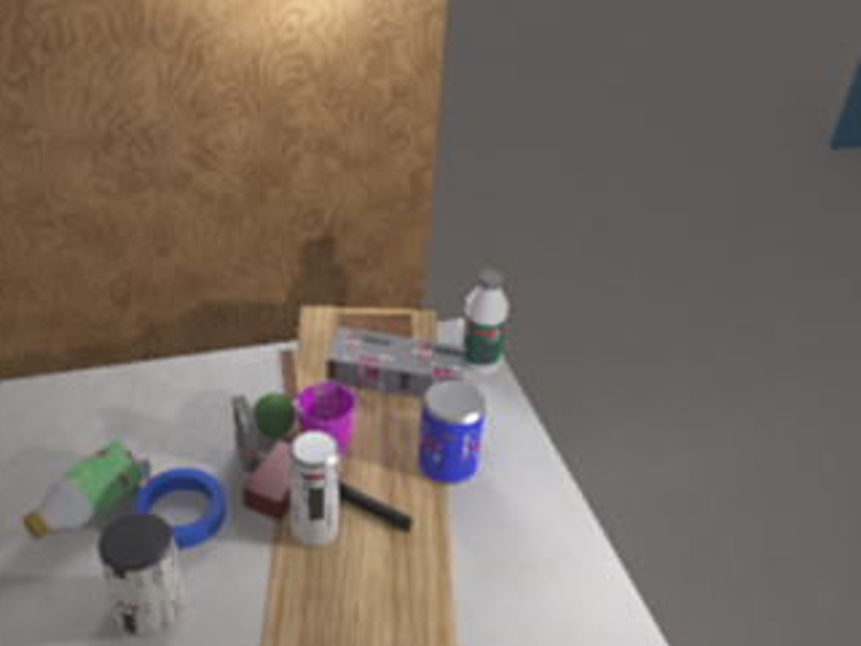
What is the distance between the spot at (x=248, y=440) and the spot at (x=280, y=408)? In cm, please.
6.9
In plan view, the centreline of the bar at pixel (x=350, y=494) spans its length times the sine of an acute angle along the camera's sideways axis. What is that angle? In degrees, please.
64
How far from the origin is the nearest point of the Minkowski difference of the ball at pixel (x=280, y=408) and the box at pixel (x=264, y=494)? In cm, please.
2.4
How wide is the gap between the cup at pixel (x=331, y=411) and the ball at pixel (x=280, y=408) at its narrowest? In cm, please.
1.3
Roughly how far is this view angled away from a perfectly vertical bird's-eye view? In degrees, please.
53
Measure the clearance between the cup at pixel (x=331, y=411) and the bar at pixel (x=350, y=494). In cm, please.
4.0
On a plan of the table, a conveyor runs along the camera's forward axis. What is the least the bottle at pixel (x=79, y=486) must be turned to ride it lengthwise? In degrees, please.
34
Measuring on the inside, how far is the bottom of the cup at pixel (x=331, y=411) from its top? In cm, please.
7.3
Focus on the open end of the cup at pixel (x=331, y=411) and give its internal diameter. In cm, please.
6.9
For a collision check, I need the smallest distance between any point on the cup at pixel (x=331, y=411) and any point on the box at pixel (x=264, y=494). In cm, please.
1.1
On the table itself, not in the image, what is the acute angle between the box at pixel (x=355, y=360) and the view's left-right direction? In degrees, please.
9
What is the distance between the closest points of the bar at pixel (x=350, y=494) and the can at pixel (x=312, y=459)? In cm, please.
2.9
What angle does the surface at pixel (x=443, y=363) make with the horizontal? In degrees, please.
1
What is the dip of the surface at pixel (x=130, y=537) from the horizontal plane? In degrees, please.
0
